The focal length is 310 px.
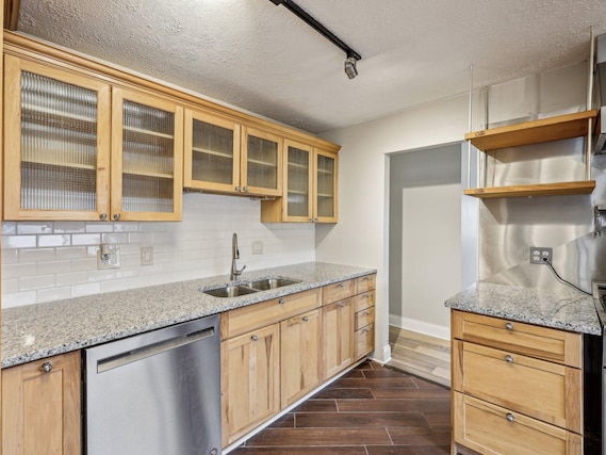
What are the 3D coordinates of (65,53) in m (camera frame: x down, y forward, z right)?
(-0.85, 1.46, -1.17)

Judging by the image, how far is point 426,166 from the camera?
3.69 m

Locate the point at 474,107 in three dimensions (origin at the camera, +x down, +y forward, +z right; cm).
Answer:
(-93, 240, 131)

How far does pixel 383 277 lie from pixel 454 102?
63.7 inches

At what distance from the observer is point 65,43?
168 cm

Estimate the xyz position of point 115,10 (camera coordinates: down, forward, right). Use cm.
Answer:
(-103, 142, -89)

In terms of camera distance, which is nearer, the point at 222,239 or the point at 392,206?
the point at 222,239

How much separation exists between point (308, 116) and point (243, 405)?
2432mm

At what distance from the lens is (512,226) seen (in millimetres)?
2257

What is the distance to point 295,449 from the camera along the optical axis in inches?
73.2

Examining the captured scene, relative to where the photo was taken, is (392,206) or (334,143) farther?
(392,206)

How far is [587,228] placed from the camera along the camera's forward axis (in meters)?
1.99

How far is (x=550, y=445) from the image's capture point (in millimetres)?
1517

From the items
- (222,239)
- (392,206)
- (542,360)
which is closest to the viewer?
(542,360)

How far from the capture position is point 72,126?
1538mm

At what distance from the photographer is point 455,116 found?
2.52 metres

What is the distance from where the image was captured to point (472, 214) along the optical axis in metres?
2.42

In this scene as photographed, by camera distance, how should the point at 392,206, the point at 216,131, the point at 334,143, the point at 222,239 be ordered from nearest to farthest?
the point at 216,131 → the point at 222,239 → the point at 334,143 → the point at 392,206

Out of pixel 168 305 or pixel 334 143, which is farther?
pixel 334 143

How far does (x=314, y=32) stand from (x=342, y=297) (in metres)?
1.93

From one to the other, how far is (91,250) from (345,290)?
1.90 m

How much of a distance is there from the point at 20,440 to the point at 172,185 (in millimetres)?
1353

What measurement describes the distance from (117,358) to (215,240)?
1283 millimetres
